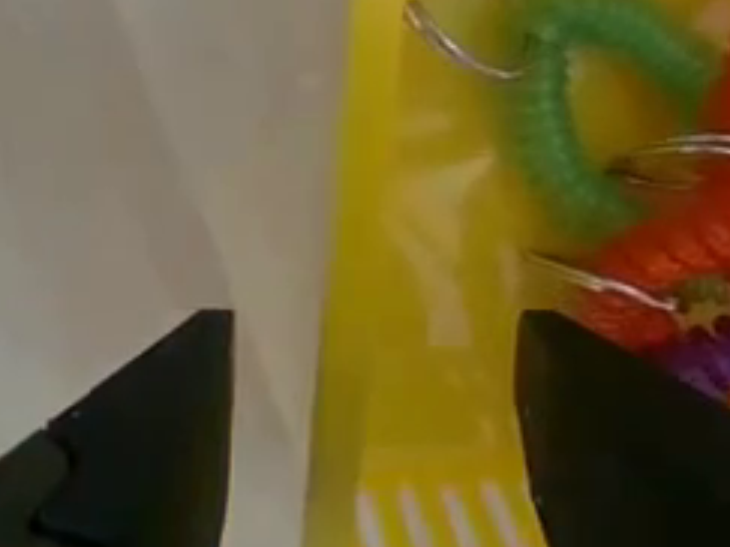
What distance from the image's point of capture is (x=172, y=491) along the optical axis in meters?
0.073

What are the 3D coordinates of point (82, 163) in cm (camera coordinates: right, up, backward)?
(-4.0, 1.6, -13.6)

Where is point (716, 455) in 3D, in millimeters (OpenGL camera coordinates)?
(25, -13, -74)

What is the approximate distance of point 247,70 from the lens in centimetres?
13.6

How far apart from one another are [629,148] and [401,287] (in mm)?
40

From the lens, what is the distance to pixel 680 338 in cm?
14.2

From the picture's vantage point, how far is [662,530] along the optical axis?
7.6 centimetres

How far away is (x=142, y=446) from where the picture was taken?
2.82 inches

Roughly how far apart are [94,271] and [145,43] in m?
0.035

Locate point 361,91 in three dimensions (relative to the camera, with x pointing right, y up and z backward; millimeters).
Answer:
(0, 15, -78)

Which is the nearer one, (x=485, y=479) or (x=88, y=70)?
(x=88, y=70)

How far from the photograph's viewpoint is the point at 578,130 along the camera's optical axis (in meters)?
0.146

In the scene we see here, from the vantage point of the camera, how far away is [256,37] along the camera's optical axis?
134 millimetres

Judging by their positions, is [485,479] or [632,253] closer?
[632,253]

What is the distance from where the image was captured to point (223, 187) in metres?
0.142

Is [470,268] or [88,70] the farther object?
[470,268]

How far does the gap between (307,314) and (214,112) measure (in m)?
0.035

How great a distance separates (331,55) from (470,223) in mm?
34

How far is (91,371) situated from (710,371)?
0.090 meters

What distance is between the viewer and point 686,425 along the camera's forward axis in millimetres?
79

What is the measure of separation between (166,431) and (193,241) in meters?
0.073
